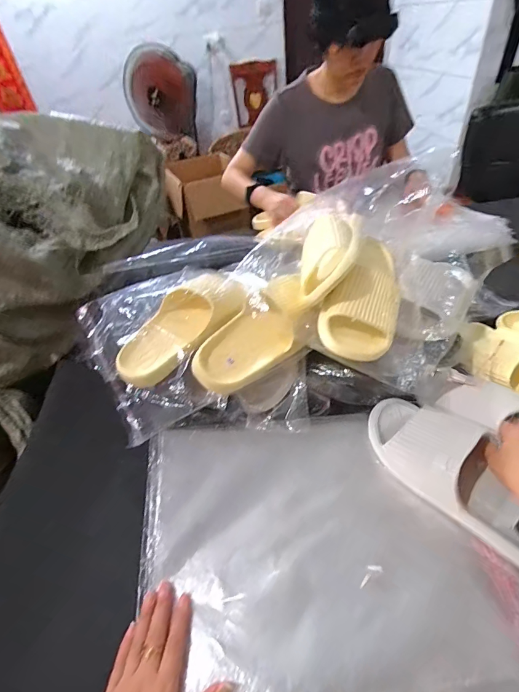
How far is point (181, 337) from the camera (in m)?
0.485
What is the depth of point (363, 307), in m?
0.475
